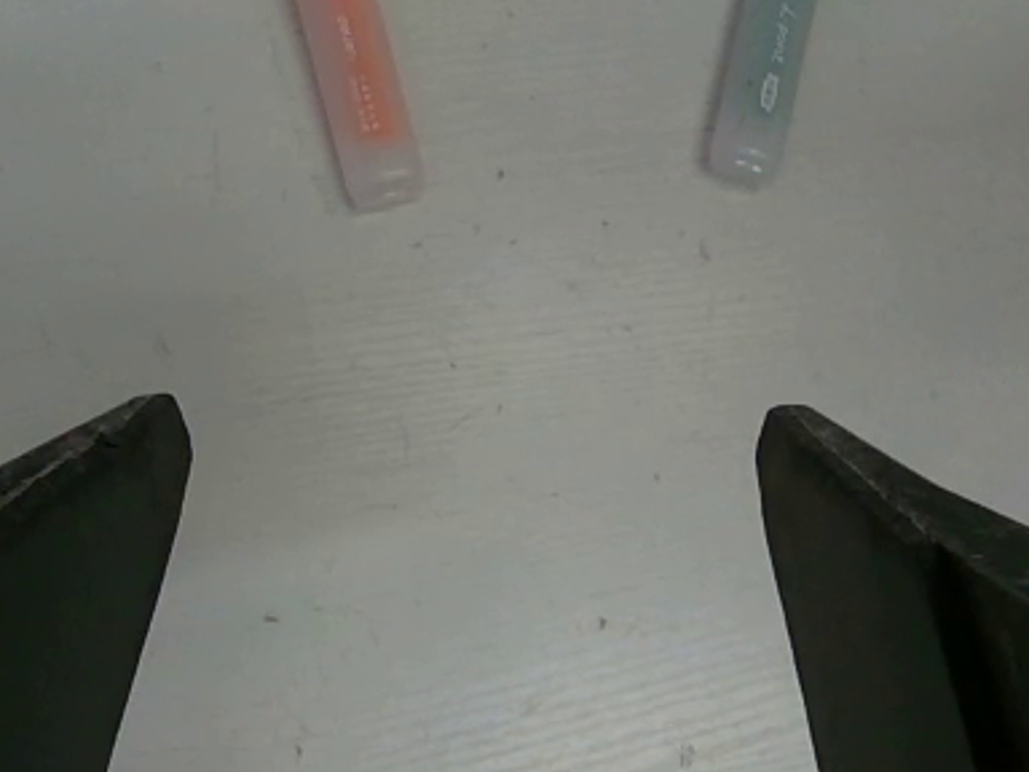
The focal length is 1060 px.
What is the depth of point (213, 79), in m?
0.31
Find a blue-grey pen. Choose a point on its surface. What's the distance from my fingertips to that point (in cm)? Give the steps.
Where the fingertips would meet: at (467, 426), depth ~ 14.9 cm
Blue-grey pen: at (773, 30), depth ~ 33.9 cm
Forward = object depth - fingertip depth = 33.9 - 14.9 = 19.0 cm
Right of the fingertips ~ 9.2 cm
Down from the fingertips ~ -10.6 cm
Straight-line distance = sqrt(forward**2 + right**2 + down**2) = sqrt(19.0**2 + 9.2**2 + (-10.6)**2) = 23.6 cm
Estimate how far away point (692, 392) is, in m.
0.33
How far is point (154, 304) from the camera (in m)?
0.30
